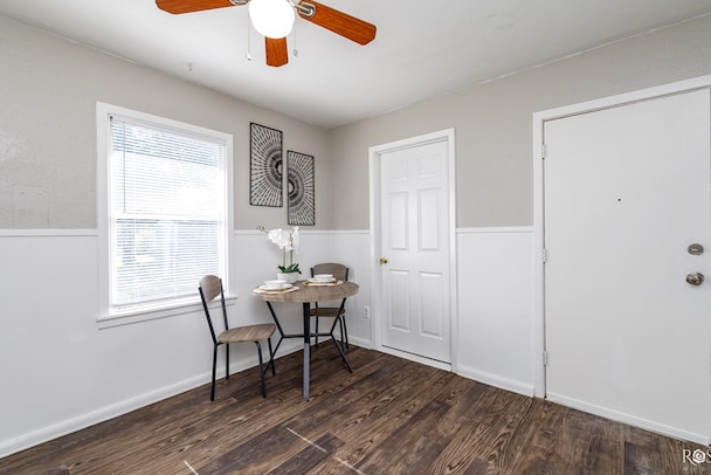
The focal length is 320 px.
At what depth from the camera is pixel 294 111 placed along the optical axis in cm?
317

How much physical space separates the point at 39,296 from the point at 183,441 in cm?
120

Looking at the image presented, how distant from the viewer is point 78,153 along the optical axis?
6.70 feet

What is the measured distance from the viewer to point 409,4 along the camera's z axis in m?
1.67

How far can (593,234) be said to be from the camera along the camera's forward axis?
2.11 metres

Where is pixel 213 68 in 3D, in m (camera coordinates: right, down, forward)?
(-1.04, -1.23, 2.33)

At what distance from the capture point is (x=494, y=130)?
98.2 inches

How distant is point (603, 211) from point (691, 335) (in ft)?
2.73

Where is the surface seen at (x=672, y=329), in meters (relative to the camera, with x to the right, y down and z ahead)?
(1.88, 0.54, 1.87)

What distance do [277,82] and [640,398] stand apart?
10.9ft

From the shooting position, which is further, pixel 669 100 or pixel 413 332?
pixel 413 332

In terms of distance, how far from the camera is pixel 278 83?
2.56 meters

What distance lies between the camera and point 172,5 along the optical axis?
1281mm

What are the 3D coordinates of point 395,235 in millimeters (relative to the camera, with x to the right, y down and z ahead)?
(411, -20, 3230)

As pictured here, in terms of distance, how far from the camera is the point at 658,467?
1.64 m

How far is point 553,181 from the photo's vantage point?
2.25 m

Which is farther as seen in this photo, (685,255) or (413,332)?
(413,332)

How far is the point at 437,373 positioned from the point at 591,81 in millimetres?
2468

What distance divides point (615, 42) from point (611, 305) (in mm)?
1682

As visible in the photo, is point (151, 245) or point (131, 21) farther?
point (151, 245)

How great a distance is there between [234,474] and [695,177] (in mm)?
2971
